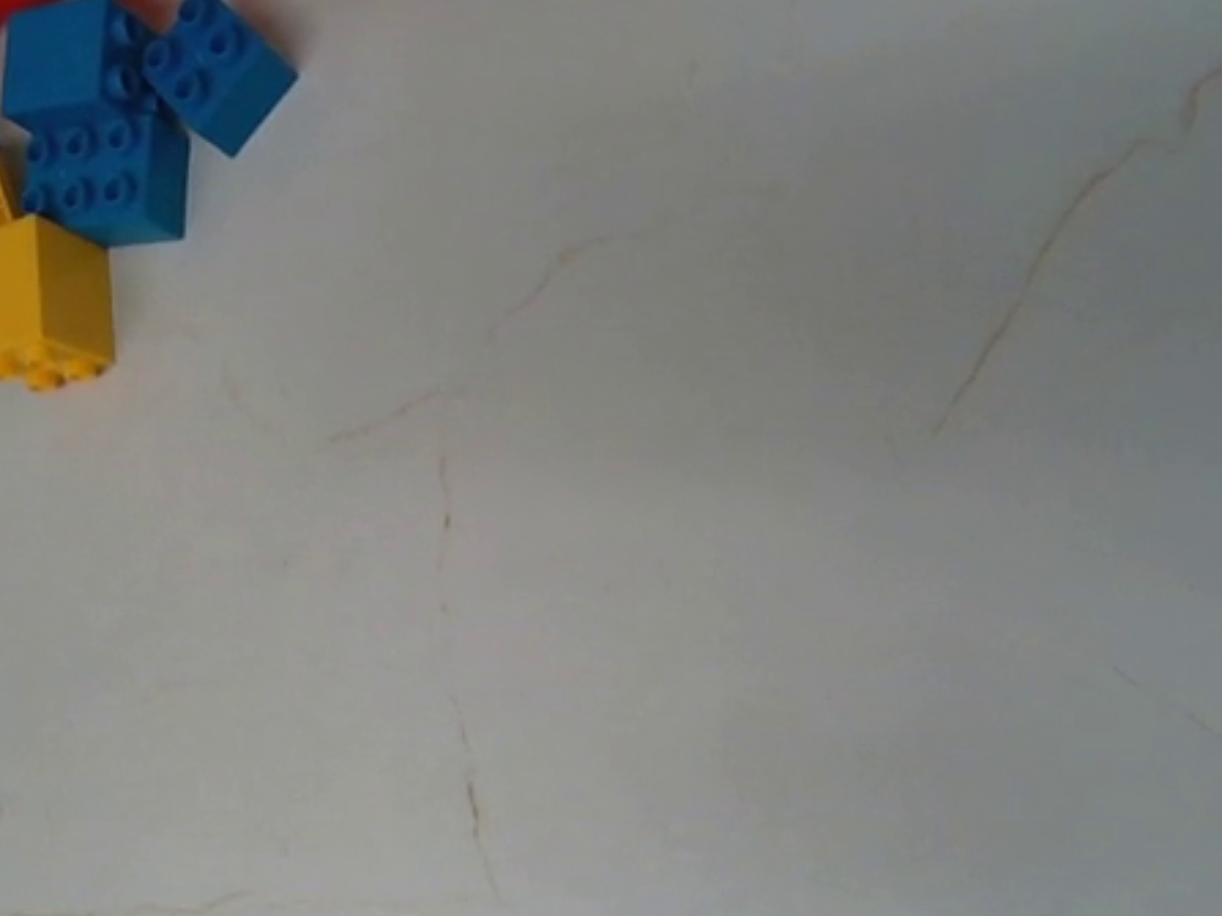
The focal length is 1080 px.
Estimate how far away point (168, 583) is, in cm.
32.8
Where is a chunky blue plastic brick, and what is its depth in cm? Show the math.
Location: (217, 69)
Endpoints: (171, 31), (263, 117)
Apparent span = sqrt((263 - 171)**2 + (117 - 31)**2) = 126 px
True span ~ 3.6 cm
Depth = focal length * true span / apparent span = 1080 * 3.6 / 126 = 30.9 cm
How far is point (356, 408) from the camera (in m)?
0.304
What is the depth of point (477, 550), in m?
0.287
